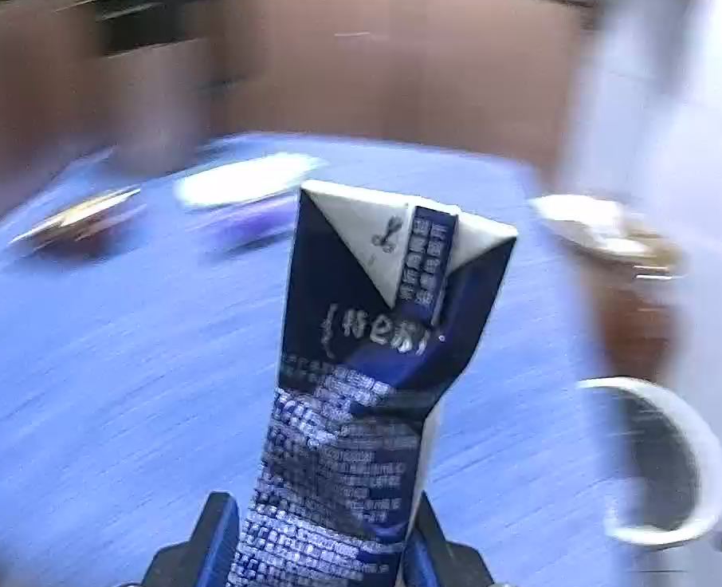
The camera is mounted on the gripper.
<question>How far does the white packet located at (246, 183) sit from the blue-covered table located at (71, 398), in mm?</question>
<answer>356 millimeters</answer>
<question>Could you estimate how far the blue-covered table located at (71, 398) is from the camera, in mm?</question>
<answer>303 millimeters</answer>
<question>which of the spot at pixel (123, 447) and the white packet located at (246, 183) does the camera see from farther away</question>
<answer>The white packet located at (246, 183)</answer>
